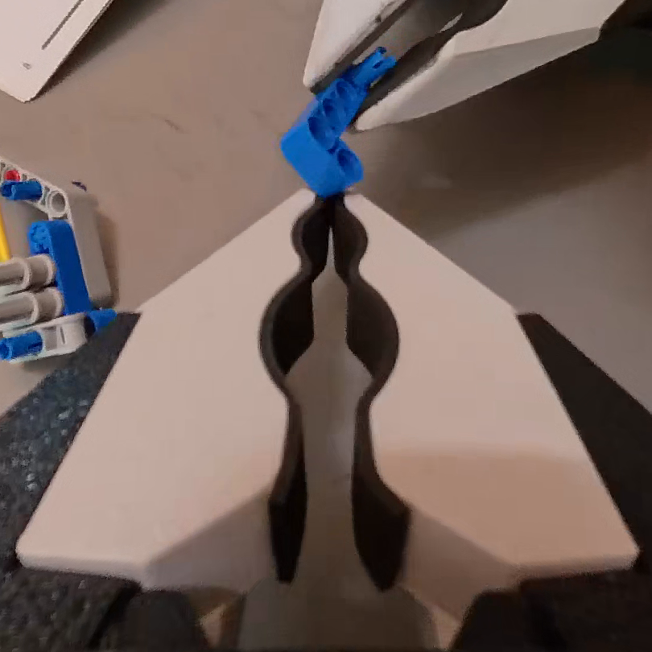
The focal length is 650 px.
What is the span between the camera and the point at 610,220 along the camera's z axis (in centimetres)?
21.8

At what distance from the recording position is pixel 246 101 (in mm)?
207

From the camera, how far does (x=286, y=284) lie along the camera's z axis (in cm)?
10.2

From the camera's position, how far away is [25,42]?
0.631ft

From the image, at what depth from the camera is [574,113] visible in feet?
0.777

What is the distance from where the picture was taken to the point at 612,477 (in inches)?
2.93

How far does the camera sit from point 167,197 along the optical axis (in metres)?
0.187

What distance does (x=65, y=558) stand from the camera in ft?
0.222

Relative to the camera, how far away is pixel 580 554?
0.068 meters
